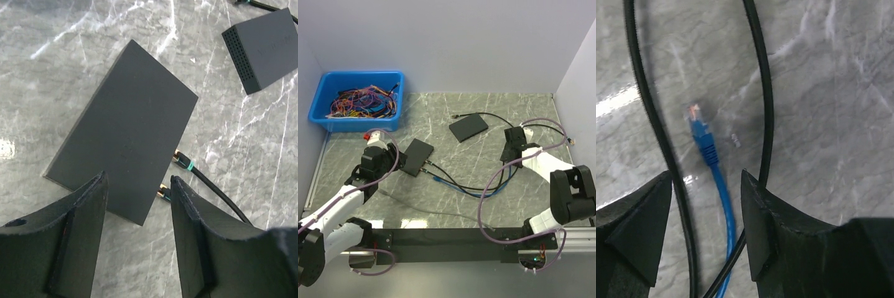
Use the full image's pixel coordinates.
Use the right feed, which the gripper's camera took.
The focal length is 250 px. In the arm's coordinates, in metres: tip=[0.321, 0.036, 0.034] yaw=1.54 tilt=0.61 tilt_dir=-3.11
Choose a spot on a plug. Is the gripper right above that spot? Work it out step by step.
Plug: at (696, 127)
Where the gripper would land: (707, 166)
Offset right in the image ≈ -0.007 m
Offset up in the image ≈ 0.028 m
Image right, in the arm's axes = (cos(yaw), sin(yaw)) = (cos(1.54), sin(1.54)) = (0.031, 1.000)
Image up, in the arm's axes = (-sin(yaw), cos(yaw)) = (-1.000, 0.031)
Move = offset right × image right + offset up × image up = -0.007 × (0.031, 1.000) + 0.028 × (-1.000, 0.031) = (-0.028, -0.006) m
Target = tip + move = (0.321, 0.036) + (-0.028, -0.006) = (0.293, 0.030) m
Length of the move = √((-0.028)² + (-0.006)²) = 0.029 m
Lined up (within 0.02 m)? 0.029 ≥ 0.02, so no
